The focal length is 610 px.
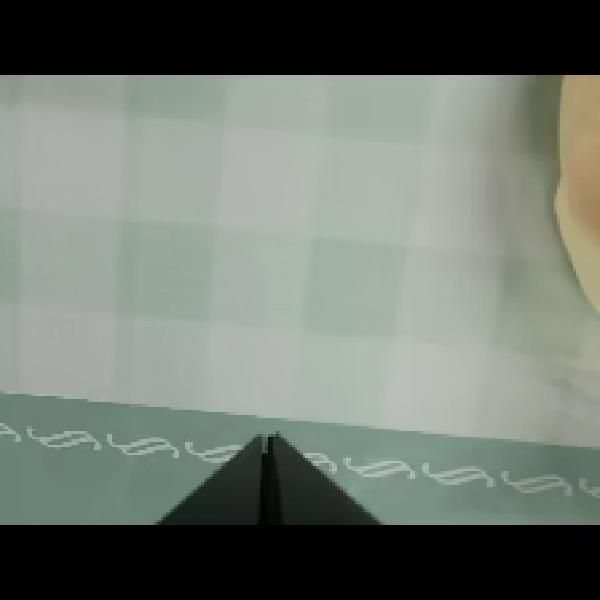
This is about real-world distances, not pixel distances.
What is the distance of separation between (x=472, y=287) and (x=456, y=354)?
0.098 ft

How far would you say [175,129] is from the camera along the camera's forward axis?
0.249 meters

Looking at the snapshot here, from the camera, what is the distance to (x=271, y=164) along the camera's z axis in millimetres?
251

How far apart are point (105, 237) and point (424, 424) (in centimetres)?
16.2

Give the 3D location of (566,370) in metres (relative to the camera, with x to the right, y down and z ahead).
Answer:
(0.133, 0.016, 0.268)

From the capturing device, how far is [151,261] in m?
0.262

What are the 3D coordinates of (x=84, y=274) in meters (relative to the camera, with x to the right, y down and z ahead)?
(-0.076, -0.025, 0.264)

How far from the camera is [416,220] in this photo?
0.255 meters

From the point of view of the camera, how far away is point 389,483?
0.281 meters

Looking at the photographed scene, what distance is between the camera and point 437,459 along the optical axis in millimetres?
278

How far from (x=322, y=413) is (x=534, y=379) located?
93mm

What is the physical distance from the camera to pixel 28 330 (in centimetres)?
27.0

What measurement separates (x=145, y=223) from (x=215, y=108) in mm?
55

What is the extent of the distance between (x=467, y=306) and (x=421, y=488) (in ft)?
0.282

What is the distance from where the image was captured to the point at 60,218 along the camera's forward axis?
258mm

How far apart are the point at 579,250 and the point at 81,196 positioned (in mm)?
207

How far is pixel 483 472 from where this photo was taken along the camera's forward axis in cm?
27.9

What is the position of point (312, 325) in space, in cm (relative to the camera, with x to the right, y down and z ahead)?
(2.2, -0.3, 26.6)
